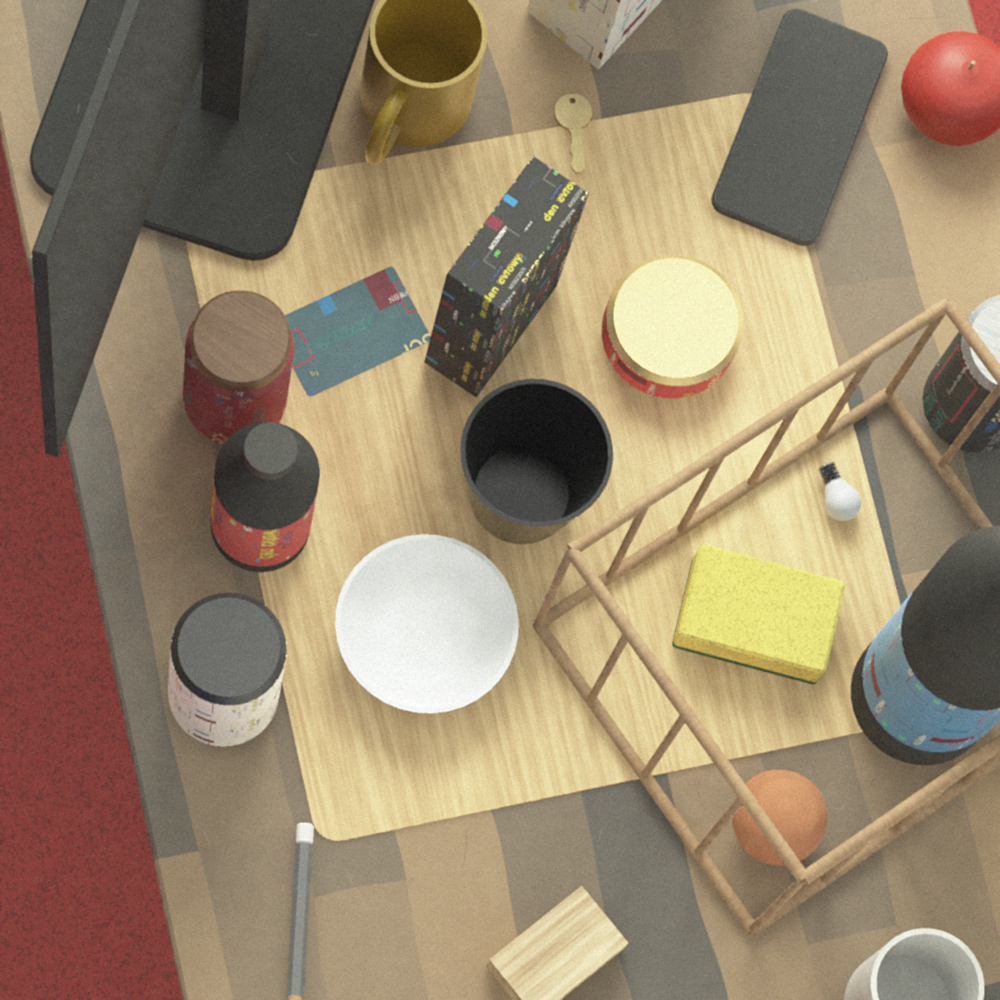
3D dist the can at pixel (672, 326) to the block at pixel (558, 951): 0.39 m.
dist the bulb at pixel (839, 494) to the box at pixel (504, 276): 0.28 m.
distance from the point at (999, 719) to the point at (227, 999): 0.48 m.
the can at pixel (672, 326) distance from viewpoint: 2.31 m.
